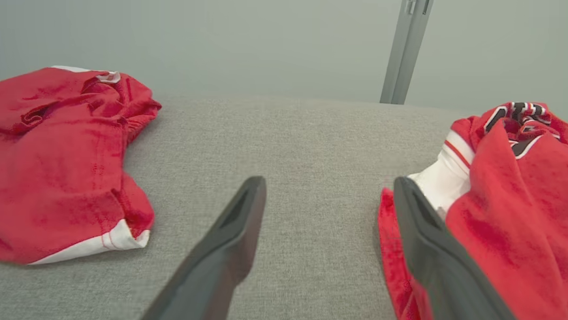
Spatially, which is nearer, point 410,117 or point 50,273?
point 50,273

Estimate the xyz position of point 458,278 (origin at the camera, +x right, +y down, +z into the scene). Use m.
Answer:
(0.039, 0.027, 0.067)

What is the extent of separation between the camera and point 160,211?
244 millimetres

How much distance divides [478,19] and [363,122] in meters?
0.415

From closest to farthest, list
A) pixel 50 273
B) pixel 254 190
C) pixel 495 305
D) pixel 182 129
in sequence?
pixel 495 305 < pixel 254 190 < pixel 50 273 < pixel 182 129

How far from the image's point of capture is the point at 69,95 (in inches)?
12.72

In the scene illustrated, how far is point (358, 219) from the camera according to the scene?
0.244m

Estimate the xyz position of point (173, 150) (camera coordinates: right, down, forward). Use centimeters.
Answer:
(-10.1, -0.9, 30.6)

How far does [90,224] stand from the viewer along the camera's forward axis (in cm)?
21.0

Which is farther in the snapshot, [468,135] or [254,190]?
[468,135]

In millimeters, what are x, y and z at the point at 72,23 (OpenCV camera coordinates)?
(-397, -257, 637)

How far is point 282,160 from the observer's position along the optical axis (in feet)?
0.994

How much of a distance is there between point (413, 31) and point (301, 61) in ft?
0.747

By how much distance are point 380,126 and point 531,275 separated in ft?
0.780

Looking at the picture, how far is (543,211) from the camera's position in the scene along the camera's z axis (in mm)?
182

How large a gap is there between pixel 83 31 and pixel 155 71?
0.465ft

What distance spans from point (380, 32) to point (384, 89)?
4.57 inches

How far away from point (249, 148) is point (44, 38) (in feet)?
1.928

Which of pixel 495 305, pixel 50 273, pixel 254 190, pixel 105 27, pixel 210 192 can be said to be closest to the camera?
pixel 495 305

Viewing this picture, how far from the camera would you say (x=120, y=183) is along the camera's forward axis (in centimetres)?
24.1

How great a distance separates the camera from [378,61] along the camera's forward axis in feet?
2.131

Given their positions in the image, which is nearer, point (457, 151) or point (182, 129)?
point (457, 151)

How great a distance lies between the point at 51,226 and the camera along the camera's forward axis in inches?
8.34
